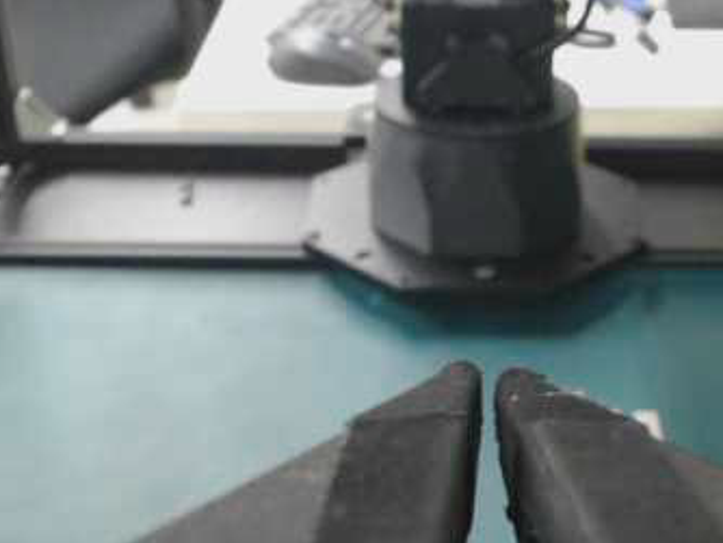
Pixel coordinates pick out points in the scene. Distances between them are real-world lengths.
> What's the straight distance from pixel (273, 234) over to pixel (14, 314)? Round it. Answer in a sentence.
Taking depth into account, pixel (273, 234) and pixel (14, 314) are 17 centimeters apart.
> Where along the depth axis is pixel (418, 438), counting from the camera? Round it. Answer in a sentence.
Pixel (418, 438) appears at a camera distance of 13 centimeters.
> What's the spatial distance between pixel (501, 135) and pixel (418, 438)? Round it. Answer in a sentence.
As the crow flies, pixel (501, 135) to pixel (418, 438) is 64 centimeters.
